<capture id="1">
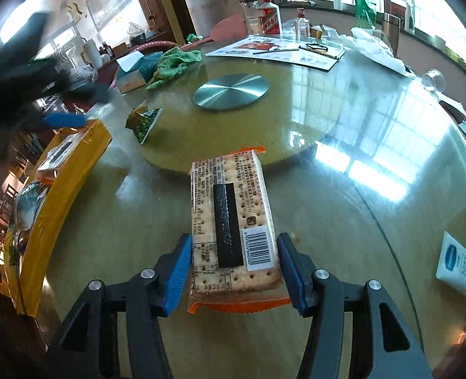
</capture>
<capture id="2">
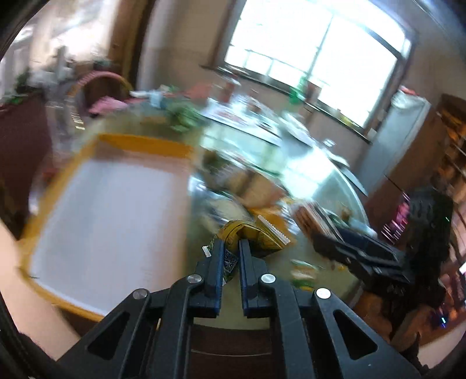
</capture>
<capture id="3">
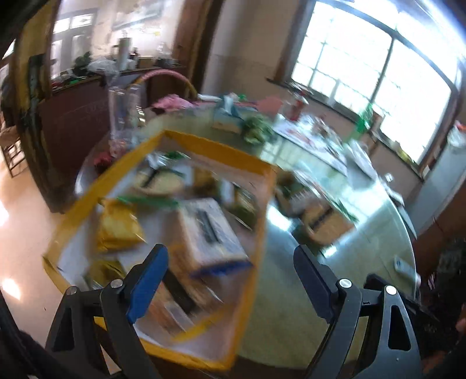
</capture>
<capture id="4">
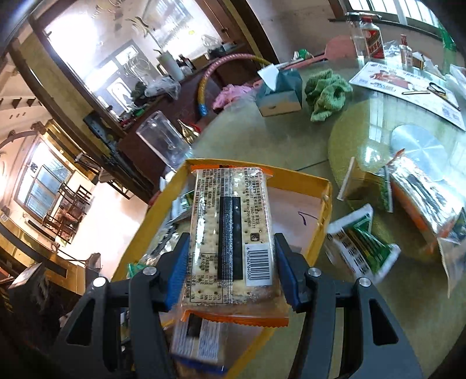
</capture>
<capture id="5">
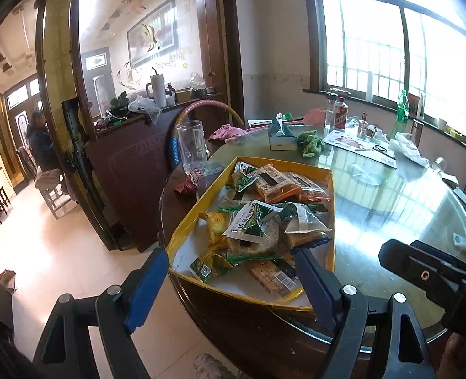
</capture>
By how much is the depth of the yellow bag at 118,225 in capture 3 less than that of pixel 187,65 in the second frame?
123.9 cm.
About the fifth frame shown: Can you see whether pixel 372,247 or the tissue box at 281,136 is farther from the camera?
The tissue box at 281,136.
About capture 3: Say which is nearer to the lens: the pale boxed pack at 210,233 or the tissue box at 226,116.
The pale boxed pack.
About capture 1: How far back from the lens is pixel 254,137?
Around 20.1 cm.
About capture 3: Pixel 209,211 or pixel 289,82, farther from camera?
Pixel 289,82.
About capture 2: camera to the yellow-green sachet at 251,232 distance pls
Around 12.3 cm.
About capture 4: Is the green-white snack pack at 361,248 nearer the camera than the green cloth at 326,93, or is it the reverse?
The green-white snack pack.
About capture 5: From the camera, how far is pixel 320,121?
Around 88.7 cm.
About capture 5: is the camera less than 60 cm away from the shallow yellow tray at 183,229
Yes.
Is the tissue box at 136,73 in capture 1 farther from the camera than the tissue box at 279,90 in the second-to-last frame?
Yes.
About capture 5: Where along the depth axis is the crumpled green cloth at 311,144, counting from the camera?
Around 57.1 cm.
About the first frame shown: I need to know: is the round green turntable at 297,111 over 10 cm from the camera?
Yes.
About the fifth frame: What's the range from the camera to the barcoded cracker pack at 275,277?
Around 22.7 cm.
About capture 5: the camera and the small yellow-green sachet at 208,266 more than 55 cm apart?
No.
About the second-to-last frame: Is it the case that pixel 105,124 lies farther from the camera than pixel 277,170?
Yes.
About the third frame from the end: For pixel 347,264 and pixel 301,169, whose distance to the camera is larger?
Pixel 301,169.
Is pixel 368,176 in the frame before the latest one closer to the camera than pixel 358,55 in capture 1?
Yes.
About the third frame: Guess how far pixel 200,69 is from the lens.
Around 148.9 cm.
